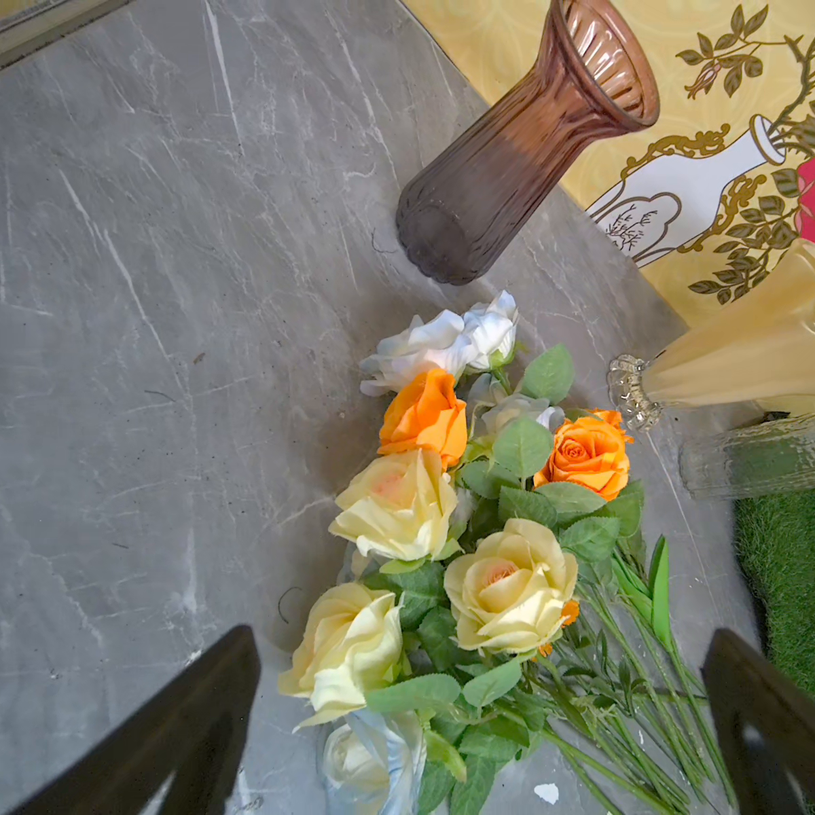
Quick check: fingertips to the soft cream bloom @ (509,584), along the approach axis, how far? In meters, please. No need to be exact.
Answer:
0.13 m
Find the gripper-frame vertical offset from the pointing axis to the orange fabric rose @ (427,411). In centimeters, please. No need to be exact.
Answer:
Down by 6 cm
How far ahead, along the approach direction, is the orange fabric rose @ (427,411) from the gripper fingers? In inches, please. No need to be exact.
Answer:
8 in
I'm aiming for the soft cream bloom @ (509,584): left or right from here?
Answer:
Right
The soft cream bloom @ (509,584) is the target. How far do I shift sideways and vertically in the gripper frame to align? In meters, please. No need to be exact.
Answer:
Right by 0.02 m; down by 0.12 m
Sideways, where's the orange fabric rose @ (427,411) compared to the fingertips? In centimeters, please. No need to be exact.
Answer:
Left by 3 cm
